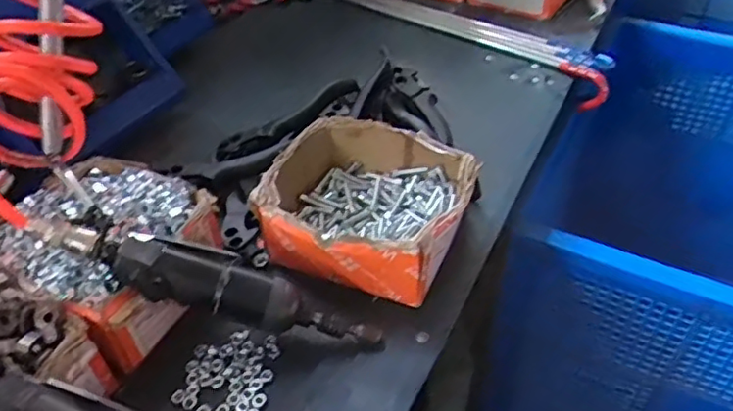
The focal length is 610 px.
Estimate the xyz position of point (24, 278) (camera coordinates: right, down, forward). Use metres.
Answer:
(-0.259, 0.055, 0.463)

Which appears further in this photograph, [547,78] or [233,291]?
[547,78]

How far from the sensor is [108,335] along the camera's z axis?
17.41 inches

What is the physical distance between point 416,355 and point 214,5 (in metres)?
0.672

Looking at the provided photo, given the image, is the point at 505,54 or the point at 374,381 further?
the point at 505,54

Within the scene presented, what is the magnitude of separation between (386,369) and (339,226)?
144 millimetres

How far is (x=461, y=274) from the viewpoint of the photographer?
21.85 inches

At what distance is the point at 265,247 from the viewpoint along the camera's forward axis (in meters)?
0.549

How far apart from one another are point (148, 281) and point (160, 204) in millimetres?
90

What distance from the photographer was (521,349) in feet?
2.810

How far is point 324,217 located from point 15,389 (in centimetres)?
28.4

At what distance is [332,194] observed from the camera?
59.0 cm

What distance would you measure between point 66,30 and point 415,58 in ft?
1.889

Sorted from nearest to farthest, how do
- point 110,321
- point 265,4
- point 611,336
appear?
1. point 110,321
2. point 611,336
3. point 265,4

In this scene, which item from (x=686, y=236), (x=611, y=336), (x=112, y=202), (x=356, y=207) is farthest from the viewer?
(x=686, y=236)

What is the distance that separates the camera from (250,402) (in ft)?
1.489

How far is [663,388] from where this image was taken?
0.780 metres

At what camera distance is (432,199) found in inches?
21.61

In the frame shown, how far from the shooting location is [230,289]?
0.455m

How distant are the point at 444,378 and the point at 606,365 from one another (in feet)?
0.701

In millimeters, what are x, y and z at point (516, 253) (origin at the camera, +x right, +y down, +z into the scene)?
(177, 57, 721)

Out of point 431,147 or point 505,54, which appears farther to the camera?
point 505,54

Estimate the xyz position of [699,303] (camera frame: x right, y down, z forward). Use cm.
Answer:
(34.8, 10.3, 64.3)
